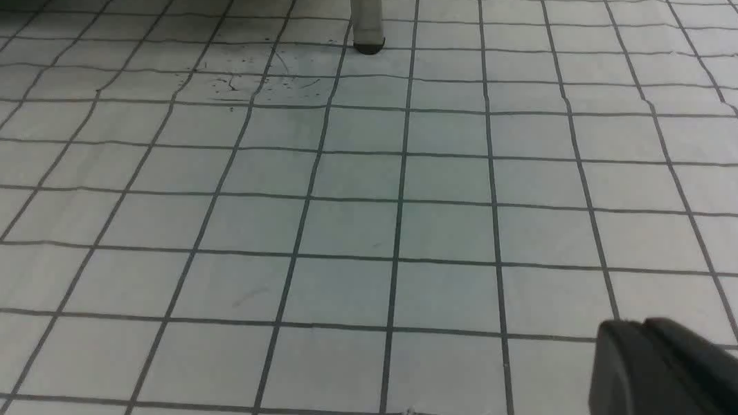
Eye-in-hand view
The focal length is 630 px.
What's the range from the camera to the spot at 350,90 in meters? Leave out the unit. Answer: 0.400
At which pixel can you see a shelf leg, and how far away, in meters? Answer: 366,12, 0.415 meters
